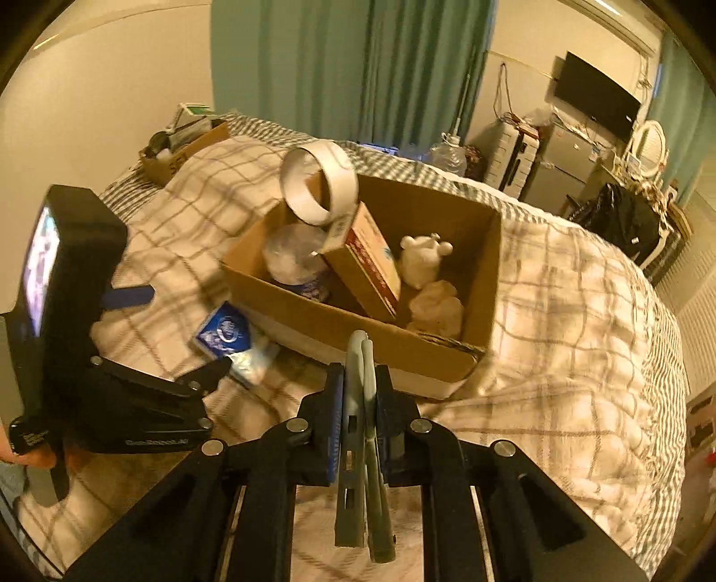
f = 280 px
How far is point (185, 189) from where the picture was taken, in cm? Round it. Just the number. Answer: 33
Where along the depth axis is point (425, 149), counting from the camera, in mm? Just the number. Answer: 1937
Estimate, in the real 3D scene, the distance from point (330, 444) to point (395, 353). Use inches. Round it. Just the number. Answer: 5
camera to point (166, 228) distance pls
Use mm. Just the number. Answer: 289
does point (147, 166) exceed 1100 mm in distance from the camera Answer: No.
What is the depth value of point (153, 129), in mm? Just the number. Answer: 525
